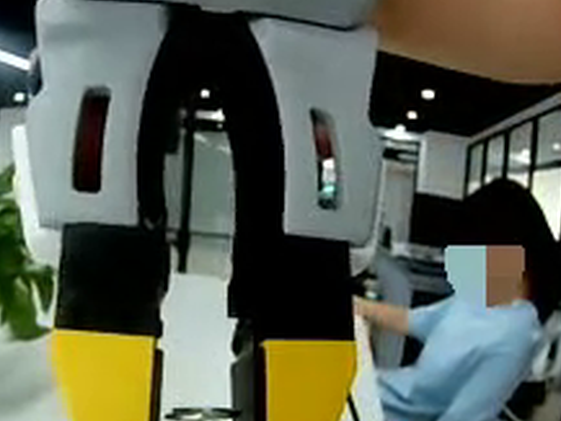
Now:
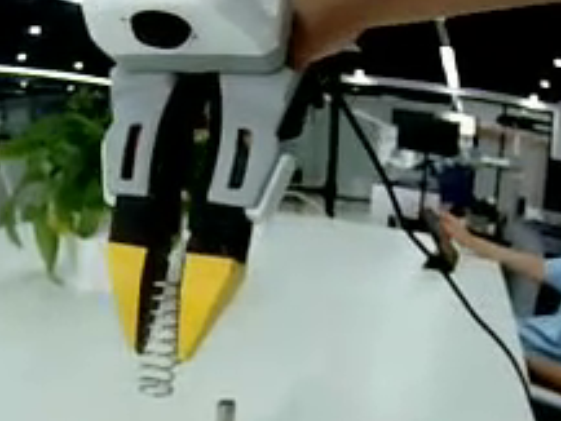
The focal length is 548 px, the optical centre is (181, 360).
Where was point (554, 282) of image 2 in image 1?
[416, 333]
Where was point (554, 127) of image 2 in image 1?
[421, 157]
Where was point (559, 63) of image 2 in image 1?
[428, 95]
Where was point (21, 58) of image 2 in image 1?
out of view
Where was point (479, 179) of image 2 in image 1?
hidden
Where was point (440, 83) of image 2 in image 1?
hidden
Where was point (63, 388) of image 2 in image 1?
out of view
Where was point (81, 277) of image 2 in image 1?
out of view
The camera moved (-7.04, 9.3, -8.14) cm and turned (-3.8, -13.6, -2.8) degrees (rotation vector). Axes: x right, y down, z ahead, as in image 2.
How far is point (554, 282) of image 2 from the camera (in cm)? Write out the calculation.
Match in image 1: (416, 333)
Lens distortion: too large to triangulate
Depth ≈ 114.9 cm
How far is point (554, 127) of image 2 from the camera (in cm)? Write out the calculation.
Match in image 1: (421, 157)
Lens distortion: too large to triangulate
Depth ≈ 474.9 cm
